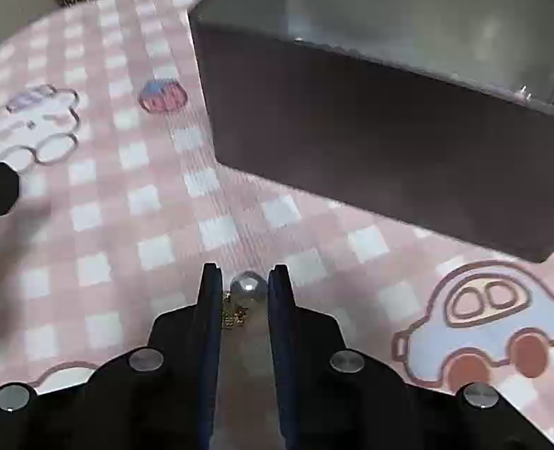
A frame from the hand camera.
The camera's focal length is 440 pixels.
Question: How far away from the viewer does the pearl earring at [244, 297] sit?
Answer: 14.2 cm

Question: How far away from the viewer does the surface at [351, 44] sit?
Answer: 20.6 cm

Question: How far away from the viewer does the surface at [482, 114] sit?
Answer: 10.4 cm

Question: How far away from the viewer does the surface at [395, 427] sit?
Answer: 6.6 cm

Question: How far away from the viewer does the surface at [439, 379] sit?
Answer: 12.8 cm

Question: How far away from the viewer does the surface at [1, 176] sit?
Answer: 12.1 cm

